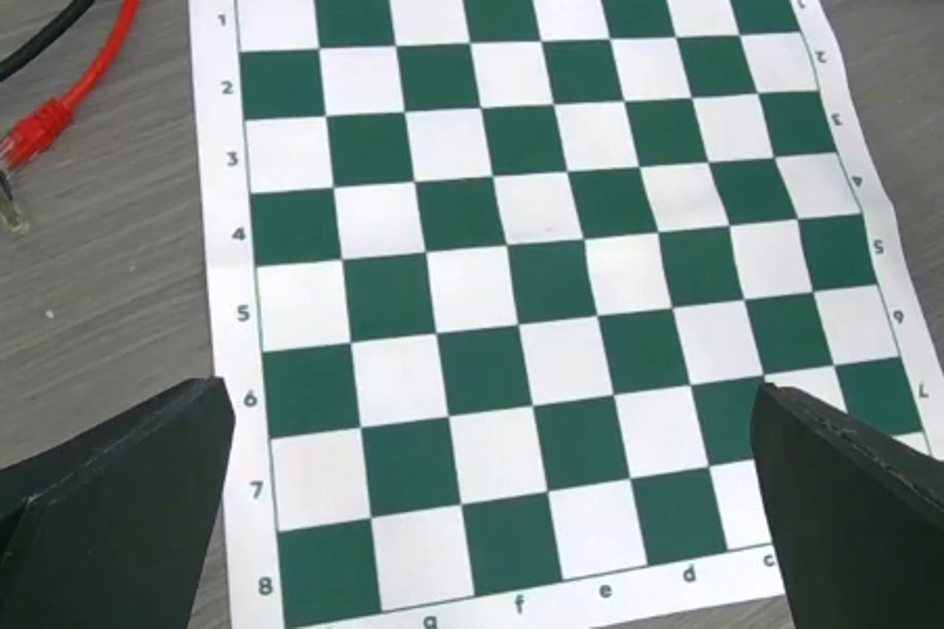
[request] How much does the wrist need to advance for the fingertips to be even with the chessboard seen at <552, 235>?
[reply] 208 mm
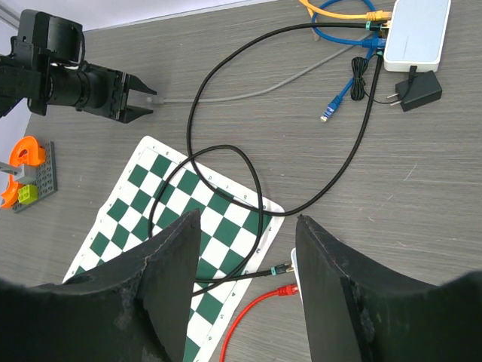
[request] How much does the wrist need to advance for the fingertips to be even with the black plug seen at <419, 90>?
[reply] 287 mm
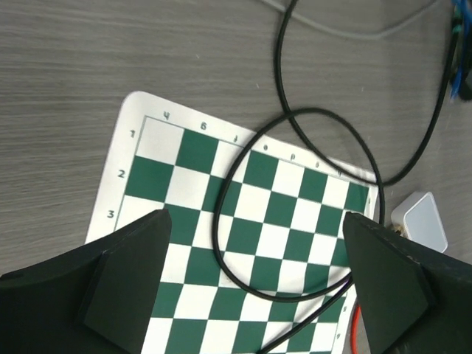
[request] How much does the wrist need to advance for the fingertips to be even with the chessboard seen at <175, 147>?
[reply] 138 mm
